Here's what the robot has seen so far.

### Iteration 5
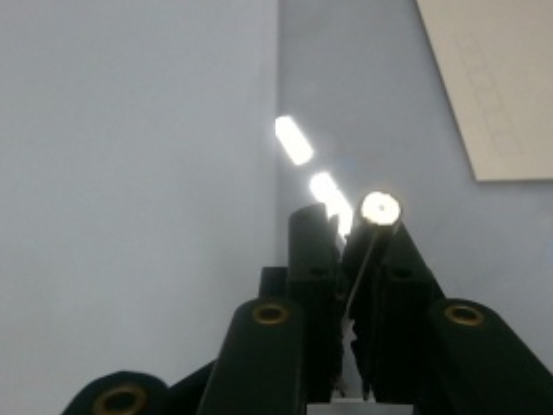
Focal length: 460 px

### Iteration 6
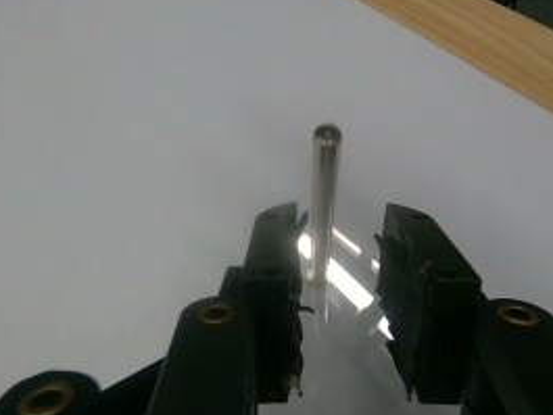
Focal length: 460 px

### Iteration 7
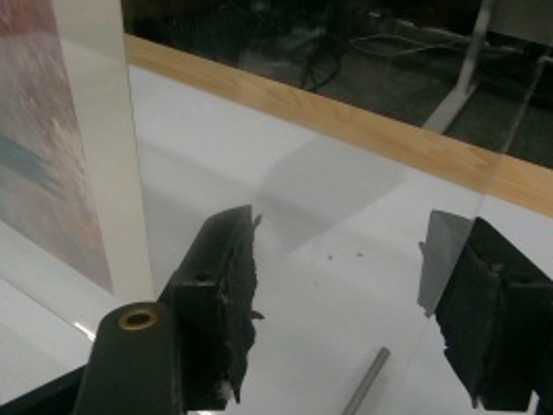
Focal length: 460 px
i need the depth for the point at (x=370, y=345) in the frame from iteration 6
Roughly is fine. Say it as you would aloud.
One hundred thirty-nine millimetres.
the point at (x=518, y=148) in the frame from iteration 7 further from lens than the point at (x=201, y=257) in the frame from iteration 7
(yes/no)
Yes.
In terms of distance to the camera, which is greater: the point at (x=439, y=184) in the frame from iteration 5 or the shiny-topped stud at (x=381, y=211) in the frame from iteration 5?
The point at (x=439, y=184) in the frame from iteration 5.
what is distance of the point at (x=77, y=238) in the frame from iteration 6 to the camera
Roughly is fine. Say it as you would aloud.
One hundred sixty-seven millimetres.
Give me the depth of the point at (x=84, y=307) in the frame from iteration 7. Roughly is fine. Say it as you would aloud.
Two hundred forty millimetres.
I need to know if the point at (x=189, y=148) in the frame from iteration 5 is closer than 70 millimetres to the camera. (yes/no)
No.
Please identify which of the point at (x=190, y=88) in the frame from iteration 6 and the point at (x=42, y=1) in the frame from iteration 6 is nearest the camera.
The point at (x=190, y=88) in the frame from iteration 6.
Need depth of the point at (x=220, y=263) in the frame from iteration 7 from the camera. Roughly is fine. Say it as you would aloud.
Seventy-eight millimetres.
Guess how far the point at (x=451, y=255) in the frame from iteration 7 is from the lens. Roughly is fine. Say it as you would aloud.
Eighty-five millimetres.
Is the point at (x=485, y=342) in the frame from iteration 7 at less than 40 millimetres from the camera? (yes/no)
No.
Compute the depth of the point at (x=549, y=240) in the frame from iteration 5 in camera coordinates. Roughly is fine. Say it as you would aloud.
One hundred thirty-nine millimetres.
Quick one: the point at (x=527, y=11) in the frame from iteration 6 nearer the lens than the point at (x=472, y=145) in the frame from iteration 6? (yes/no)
No.
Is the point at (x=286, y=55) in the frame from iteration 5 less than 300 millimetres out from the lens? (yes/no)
Yes.
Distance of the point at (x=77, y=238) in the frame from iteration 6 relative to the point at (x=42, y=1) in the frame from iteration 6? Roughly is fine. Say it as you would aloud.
One hundred fifty-nine millimetres.
